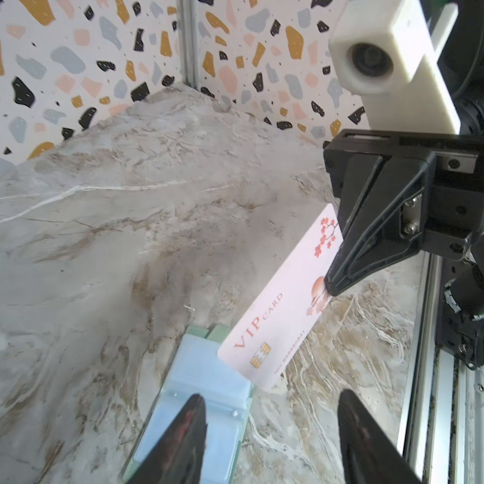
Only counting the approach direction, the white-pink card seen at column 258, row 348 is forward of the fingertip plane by 0.038 meters.
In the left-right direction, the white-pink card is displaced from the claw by 0.005 meters to the left.
